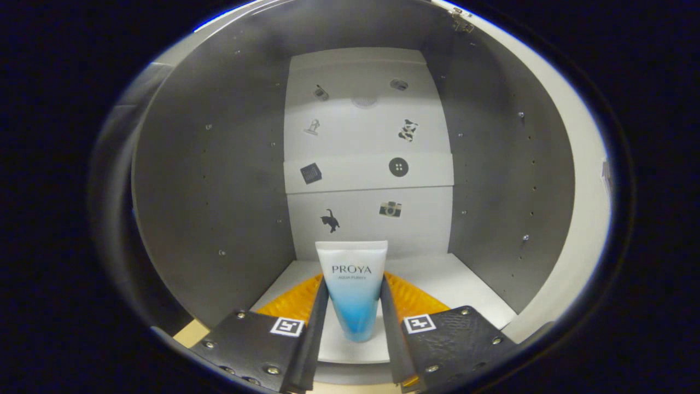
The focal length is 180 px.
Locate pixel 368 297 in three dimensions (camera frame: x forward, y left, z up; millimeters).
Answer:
(119, -11, -82)

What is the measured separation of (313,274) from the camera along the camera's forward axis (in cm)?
30.4

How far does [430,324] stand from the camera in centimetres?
5.9

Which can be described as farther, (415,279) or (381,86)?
(381,86)

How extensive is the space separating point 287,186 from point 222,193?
0.189m

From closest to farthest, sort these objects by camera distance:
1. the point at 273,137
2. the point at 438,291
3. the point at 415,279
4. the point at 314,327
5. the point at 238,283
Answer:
the point at 314,327, the point at 238,283, the point at 438,291, the point at 415,279, the point at 273,137

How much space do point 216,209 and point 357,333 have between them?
0.213 m

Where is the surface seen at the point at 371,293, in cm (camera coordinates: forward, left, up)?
(11.9, -1.3, -7.7)

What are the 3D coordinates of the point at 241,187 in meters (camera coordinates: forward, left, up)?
(0.212, 0.156, 0.026)

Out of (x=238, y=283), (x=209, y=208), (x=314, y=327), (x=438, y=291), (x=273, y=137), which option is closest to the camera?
(x=314, y=327)

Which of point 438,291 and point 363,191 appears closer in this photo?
point 438,291

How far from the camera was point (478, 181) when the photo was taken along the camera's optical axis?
0.239 meters

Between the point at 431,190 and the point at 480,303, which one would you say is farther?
the point at 431,190

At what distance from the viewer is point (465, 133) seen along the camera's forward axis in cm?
25.2

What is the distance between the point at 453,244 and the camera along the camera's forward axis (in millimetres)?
332

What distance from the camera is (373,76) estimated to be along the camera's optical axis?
1.034 feet

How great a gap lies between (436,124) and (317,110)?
0.858 ft

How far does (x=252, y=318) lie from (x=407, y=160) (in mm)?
361

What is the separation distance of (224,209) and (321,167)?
218 millimetres

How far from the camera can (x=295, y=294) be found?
0.102 meters

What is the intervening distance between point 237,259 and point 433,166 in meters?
0.388

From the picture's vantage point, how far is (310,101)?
1.089 ft

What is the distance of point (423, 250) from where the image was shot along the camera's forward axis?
362mm
